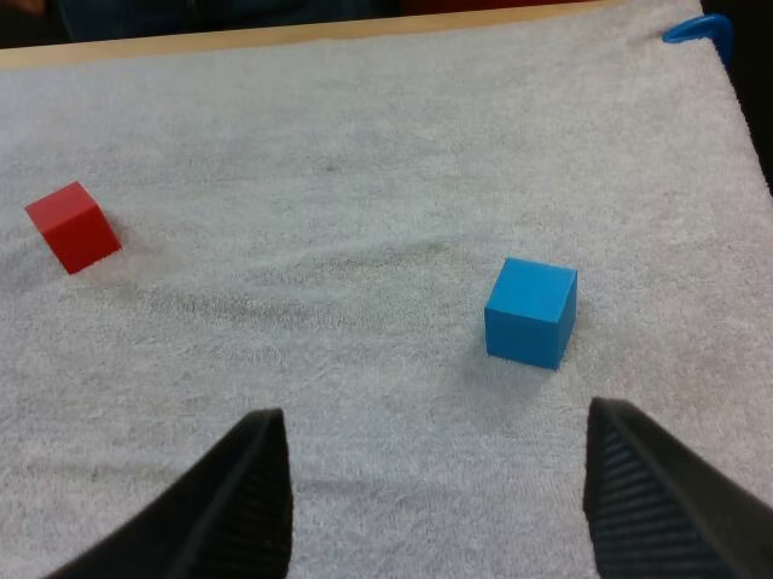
In this picture, how far from the camera is the blue cube @ <533, 302>?
Answer:
roughly 38.4 cm
open gripper how much for the small red cube @ <70, 222>?
Answer:
roughly 3.9 cm
Please tell me the depth of the small red cube @ <70, 222> as seen from the camera.
Answer:
roughly 49.1 cm
Kindly provide the distance between the blue cube @ <533, 302> and the small red cube @ <70, 222>.
Answer:
roughly 31.1 cm
